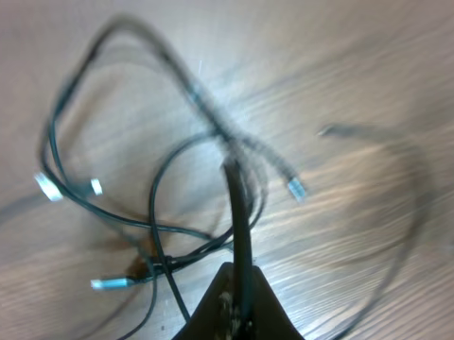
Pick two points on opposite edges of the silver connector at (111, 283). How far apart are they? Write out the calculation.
Real span ≈ 3.8 cm
Edge pixels: (91, 285), (133, 282)
Span in pixels = √((133 − 91)² + (285 − 282)²) = 42 px
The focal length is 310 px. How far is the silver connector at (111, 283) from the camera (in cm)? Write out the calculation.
Depth = focal length × real span / span in pixels = 310 × 3.8 / 42 = 28.0 cm
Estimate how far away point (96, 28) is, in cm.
27.6
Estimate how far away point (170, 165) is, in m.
0.296
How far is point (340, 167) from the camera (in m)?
0.335
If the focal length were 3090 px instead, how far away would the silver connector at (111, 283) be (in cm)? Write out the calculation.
Depth = focal length × real span / span in pixels = 3090 × 3.8 / 42 = 279.6 cm
